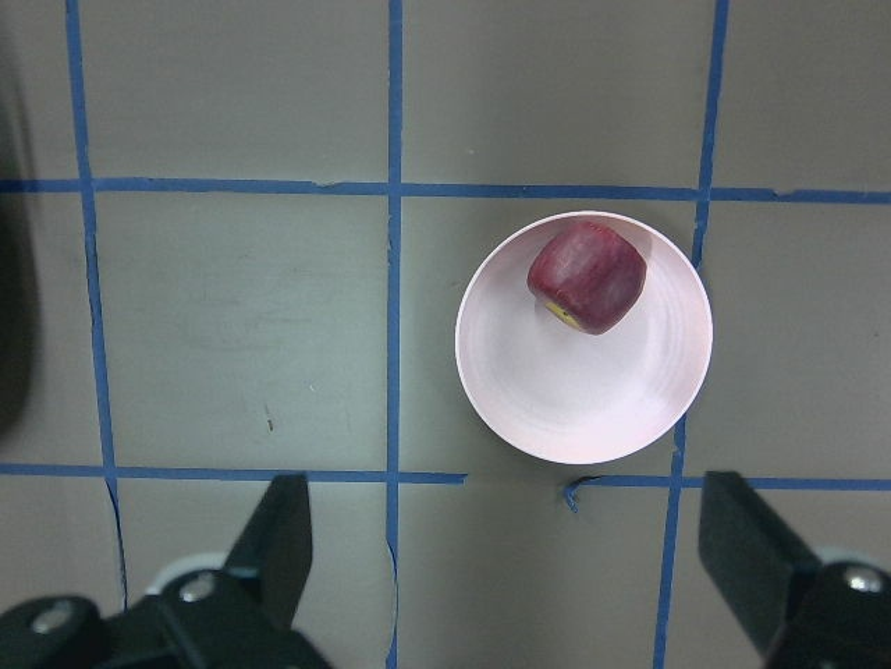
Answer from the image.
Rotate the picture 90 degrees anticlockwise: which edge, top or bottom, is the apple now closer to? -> top
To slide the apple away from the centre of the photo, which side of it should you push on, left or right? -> left
